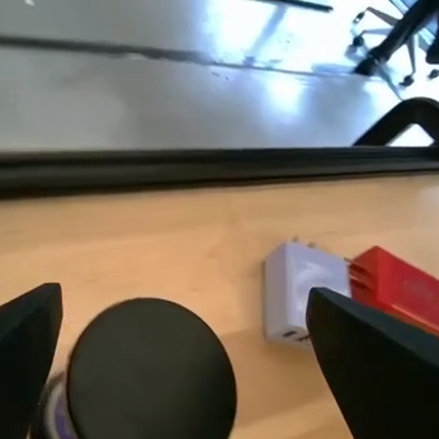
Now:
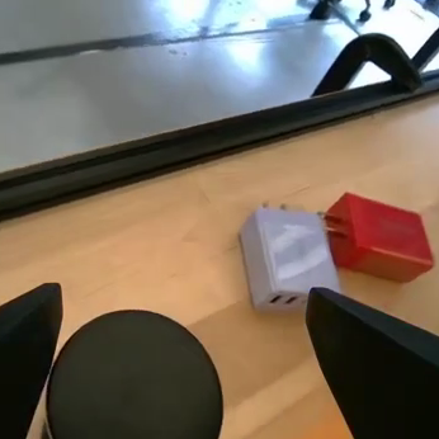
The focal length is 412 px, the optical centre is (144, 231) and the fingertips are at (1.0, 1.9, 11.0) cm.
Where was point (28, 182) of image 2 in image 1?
[63, 166]
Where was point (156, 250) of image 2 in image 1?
[179, 260]
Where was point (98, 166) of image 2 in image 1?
[136, 166]
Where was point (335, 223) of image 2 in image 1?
[358, 273]
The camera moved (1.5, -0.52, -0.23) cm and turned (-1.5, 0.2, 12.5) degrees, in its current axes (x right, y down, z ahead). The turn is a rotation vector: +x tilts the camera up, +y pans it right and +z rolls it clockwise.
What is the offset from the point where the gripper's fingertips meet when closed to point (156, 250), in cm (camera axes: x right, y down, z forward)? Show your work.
In image 1: (179, 260)
Lens distortion: small
With the camera's turn undone = (179, 260) rotated by (1.5, -0.2, -12.5) degrees = (182, 241)
Disparity in x = 182 − 156 = 26 px
Pixels from centre = 182 − 144 = 38 px
Depth = (focal length × move right − pixels from centre × move ahead) / disparity = (412 × 1.5 − 38 × (-0.23)) / 26 = (618 − (-8.74)) / 26 = 626.74 / 26 = 24.1 cm
Right of the camera = (x − centre x) × depth / focal length = (156 − 144) × 24.1 / 412 = 0.7 cm
Down from the camera = (y − centre y) × depth / focal length = (250 − 231) × 24.1 / 412 = 1.1 cm
Offset = (right, down, depth) − fingertips = (0.7, 1.1, 24.1) − (1.0, 1.9, 11.0) = (-0.3, -0.8, 13.1) cm
Would closing now pinch that exact spot? no
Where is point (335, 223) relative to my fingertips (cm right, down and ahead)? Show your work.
In image 1: (358, 273)
Lens distortion: small
With the camera's turn undone = (358, 273) rotated by (1.5, -0.2, -12.5) degrees = (359, 215)
Disparity in x = 359 − 335 = 24 px
Pixels from centre = 359 − 144 = 215 px
Depth = (focal length × move right − pixels from centre × move ahead) / disparity = (412 × 1.5 − 215 × (-0.23)) / 24 = (618 − (-49.45)) / 24 = 667.45 / 24 = 27.8 cm
Right of the camera = (x − centre x) × depth / focal length = (335 − 144) × 27.8 / 412 = 12.9 cm
Down from the camera = (y − centre y) × depth / focal length = (223 − 231) × 27.8 / 412 = -0.5 cm
Offset = (right, down, depth) − fingertips = (12.9, -0.5, 27.8) − (1.0, 1.9, 11.0) = (11.9, -2.4, 16.8) cm
Would closing now pinch that exact spot? no
